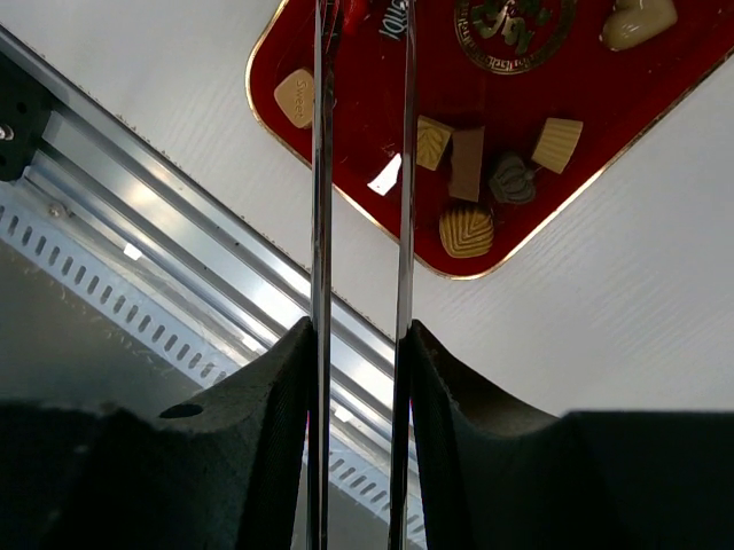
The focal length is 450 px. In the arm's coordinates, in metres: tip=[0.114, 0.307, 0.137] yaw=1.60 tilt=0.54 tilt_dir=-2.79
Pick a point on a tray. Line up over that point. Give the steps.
Tray: pixel (567, 77)
Where the gripper would land: (399, 240)
Offset right in the picture ~ 0.077 m
Offset up in the picture ~ 0.083 m
Picture right, in the arm's axes = (cos(yaw), sin(yaw)) = (cos(1.60), sin(1.60)) = (-0.029, 1.000)
Picture up, in the arm's axes = (-sin(yaw), cos(yaw)) = (-1.000, -0.029)
Move = offset right * picture right + offset up * picture up = 0.077 * (-0.029, 1.000) + 0.083 * (-1.000, -0.029) = (-0.085, 0.075) m
Target = tip + move = (0.114, 0.307) + (-0.085, 0.075) = (0.029, 0.382) m
Distance to move = sqrt((-0.085)**2 + 0.075**2) = 0.113 m
Lined up before the move (within 0.02 m)? 0.113 >= 0.02, so no
